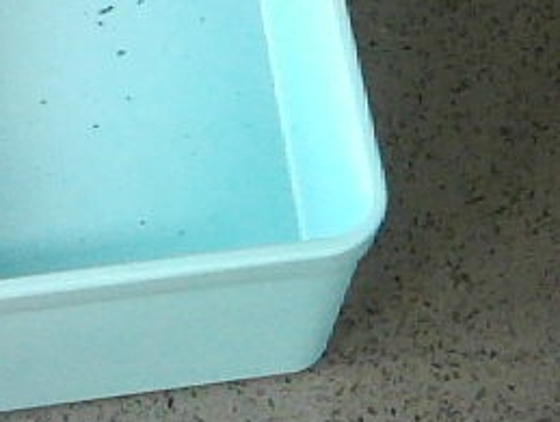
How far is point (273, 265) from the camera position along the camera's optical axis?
223 mm

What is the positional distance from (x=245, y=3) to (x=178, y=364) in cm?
14.7

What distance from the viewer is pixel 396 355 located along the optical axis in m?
0.319

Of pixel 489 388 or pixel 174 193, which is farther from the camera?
pixel 174 193

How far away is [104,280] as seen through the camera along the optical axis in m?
0.221

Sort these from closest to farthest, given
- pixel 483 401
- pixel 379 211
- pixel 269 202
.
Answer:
pixel 379 211, pixel 483 401, pixel 269 202

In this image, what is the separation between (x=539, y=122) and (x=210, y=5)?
4.72 inches

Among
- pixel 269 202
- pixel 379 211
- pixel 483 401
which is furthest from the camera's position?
pixel 269 202

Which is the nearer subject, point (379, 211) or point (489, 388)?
point (379, 211)

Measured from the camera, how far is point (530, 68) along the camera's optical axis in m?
0.365

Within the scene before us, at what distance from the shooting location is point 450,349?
0.320 m

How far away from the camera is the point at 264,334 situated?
0.881 ft

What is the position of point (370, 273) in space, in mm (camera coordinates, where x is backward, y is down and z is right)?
(-331, 20, 28)

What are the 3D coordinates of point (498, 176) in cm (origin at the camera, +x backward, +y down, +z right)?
(-34.7, -1.1, 7.1)

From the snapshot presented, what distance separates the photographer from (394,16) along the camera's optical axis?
376 mm

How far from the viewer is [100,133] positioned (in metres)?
0.353

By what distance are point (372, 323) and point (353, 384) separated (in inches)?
0.80

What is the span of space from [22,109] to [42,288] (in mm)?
151

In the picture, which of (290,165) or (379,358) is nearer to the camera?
(379,358)

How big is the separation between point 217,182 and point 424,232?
0.224 ft

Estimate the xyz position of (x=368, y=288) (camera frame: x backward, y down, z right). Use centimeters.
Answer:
(-32.9, 2.4, 2.7)

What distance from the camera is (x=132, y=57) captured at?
14.43 inches

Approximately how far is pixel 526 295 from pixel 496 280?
0.010 meters
